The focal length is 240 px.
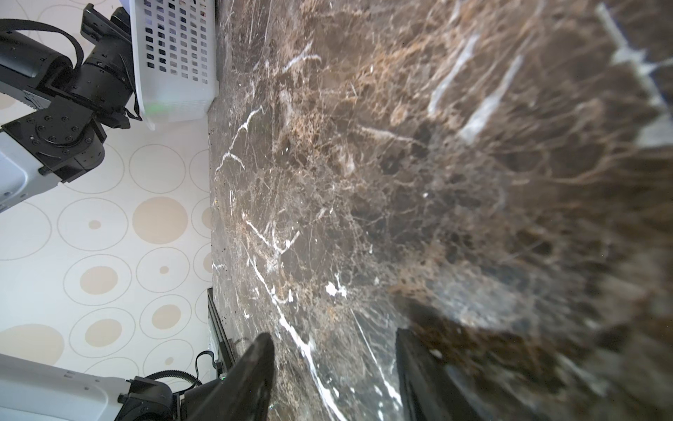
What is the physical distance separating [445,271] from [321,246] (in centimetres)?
8.2

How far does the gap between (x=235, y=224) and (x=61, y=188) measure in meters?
0.41

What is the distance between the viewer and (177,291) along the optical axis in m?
0.59

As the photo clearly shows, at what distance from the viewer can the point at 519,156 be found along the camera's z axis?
64 millimetres

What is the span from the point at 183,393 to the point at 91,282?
1.119ft

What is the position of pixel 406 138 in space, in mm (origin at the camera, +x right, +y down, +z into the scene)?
(28, -26, 93)

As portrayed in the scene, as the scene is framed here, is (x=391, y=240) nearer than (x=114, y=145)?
Yes

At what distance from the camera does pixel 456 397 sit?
0.06 m

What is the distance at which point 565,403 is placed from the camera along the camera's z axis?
5.8 cm

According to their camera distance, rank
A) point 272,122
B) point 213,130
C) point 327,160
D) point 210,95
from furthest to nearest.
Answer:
1. point 213,130
2. point 210,95
3. point 272,122
4. point 327,160

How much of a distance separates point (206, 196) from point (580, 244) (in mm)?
673

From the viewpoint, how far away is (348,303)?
12.8 cm

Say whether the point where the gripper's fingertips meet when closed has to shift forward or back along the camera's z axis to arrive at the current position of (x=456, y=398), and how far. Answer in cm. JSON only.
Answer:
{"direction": "back", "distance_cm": 3.4}

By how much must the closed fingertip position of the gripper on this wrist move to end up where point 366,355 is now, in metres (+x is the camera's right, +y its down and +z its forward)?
(0.015, 0.017, 0.022)

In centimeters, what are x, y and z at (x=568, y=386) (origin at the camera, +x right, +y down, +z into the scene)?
(5.7, 4.0, 5.7)

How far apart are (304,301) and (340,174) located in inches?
3.66

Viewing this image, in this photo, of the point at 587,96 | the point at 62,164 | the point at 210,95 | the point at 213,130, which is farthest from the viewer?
the point at 213,130

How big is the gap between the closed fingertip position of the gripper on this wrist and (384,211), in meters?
0.06

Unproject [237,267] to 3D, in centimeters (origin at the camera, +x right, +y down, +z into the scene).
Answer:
(-13.9, 7.8, 34.0)

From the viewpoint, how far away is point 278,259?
0.21 m

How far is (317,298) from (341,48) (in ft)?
0.45

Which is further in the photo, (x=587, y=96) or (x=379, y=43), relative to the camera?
(x=379, y=43)

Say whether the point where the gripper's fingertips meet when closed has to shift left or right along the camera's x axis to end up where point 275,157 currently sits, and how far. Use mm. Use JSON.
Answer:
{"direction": "left", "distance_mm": 52}

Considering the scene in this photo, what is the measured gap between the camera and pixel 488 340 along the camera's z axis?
72 millimetres

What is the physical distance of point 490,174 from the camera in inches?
2.74

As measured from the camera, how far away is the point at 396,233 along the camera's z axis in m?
0.10

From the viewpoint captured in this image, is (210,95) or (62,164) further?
(210,95)
